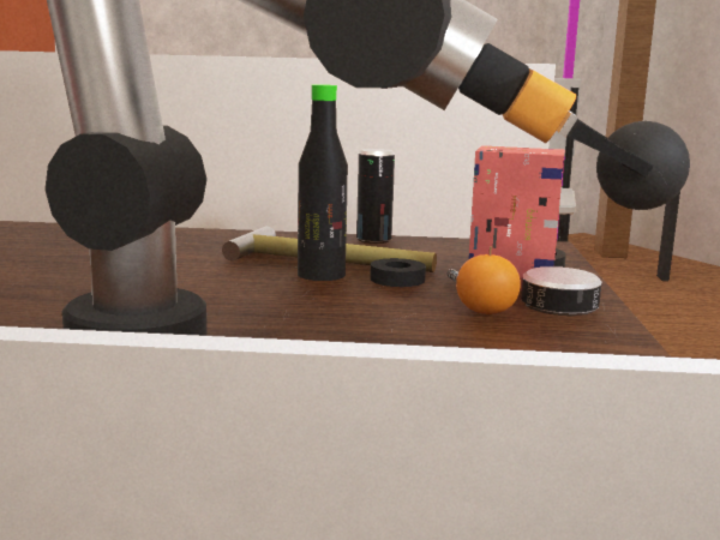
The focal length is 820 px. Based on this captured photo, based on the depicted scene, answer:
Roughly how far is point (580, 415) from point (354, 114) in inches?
47.83

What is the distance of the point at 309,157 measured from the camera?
3.163 feet

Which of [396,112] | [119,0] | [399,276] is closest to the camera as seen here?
[119,0]

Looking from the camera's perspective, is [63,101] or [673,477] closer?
[673,477]

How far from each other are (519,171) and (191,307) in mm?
412

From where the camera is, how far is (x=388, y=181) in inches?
46.48

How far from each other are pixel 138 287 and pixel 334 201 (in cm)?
31.3

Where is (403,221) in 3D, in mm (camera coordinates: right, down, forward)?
(85, -95, 1600)

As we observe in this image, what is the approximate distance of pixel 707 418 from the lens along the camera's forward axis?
1.310 ft

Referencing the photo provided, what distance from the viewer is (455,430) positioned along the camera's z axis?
40.9 centimetres

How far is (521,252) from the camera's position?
3.151 ft

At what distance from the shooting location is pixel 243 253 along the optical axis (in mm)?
1082

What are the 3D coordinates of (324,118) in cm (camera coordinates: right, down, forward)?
(-4.2, -17.8, 95.9)

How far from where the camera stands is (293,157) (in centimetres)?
158.2

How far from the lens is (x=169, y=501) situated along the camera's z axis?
1.407 ft

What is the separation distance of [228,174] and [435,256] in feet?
2.232

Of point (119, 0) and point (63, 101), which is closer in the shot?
point (119, 0)

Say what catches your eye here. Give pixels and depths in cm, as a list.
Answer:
- can (375, 196): 117.9 cm
- ball (654, 151): 58.9 cm
- hammer (288, 249): 109.4 cm
